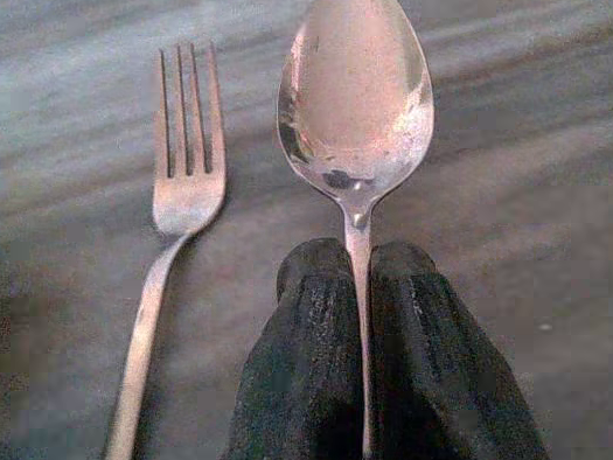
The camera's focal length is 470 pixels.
| pixel x=459, y=95 depth | 0.153 metres |
| shallower of pixel x=134, y=366 and pixel x=95, y=259 | pixel x=134, y=366 |
| pixel x=242, y=256 z-depth | 0.122 metres |
| straight-line distance pixel x=242, y=256 to pixel x=95, y=259 | 0.042 metres |
| distance from camera to pixel x=90, y=329 | 0.115 metres |
| lens-to-pixel x=91, y=46 distance | 0.226 metres |
